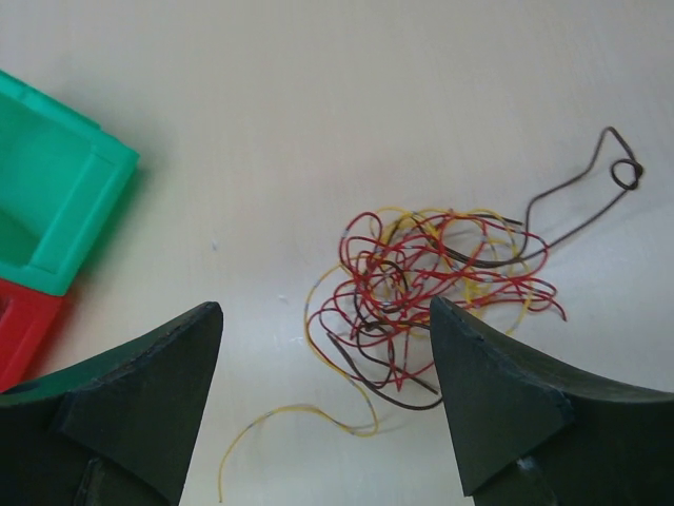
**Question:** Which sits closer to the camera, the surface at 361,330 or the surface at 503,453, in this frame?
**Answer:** surface at 503,453

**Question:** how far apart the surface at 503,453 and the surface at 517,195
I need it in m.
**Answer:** 0.183

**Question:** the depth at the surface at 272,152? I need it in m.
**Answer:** 0.294

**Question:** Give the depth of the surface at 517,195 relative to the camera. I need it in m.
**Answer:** 0.235

